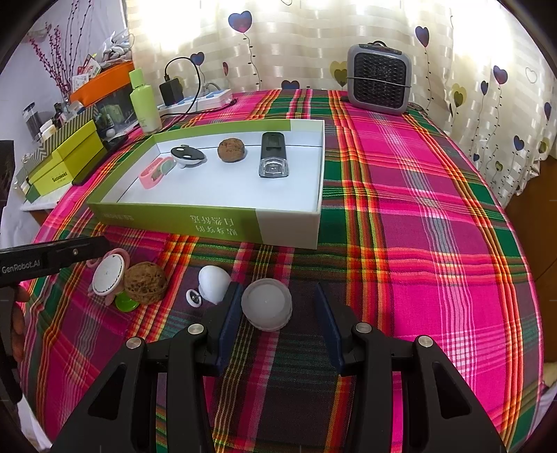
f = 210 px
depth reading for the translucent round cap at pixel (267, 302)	0.109 metres
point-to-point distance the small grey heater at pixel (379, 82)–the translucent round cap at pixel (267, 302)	0.382 metres
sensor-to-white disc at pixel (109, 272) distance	0.112 metres
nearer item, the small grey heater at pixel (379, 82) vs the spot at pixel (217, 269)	the spot at pixel (217, 269)
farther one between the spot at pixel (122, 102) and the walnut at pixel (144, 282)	the spot at pixel (122, 102)
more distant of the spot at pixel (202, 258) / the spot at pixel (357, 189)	the spot at pixel (357, 189)
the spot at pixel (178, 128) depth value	0.344 metres
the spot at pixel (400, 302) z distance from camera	0.113 metres
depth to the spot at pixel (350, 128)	0.268 metres
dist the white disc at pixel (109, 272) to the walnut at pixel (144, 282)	0.032 metres
